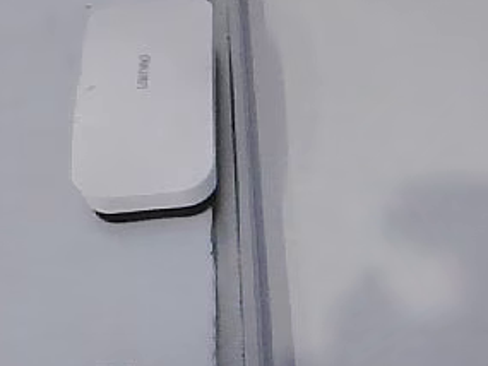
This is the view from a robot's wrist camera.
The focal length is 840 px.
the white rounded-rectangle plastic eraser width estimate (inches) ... 2.4
